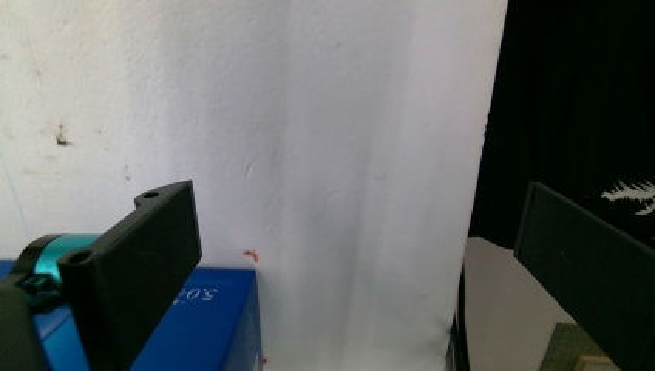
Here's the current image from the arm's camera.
For this photo, is point (383,181) or point (298,302) closer to the camera?
point (383,181)
For this photo, is point (206,20) or point (612,195) closer to the camera?
point (206,20)
For this photo, is point (431,130) or point (522,200) closer to the camera?
point (431,130)
How far is point (635,280) from me, looking through this camera in centimetres? Roughly is fine. Spell it out.
six centimetres
